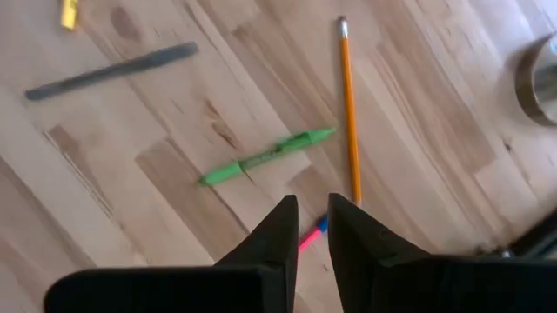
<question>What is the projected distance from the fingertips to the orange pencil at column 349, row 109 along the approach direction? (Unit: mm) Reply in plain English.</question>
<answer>Looks like 177 millimetres.</answer>
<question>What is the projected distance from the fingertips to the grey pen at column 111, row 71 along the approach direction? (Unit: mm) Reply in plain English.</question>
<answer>Looks like 165 millimetres.</answer>
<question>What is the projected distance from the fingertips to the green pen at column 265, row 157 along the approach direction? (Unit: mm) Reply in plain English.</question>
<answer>Looks like 155 millimetres.</answer>
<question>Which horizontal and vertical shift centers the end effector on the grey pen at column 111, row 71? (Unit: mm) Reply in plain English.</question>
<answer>Slide 165 millimetres to the left and 39 millimetres up.</answer>
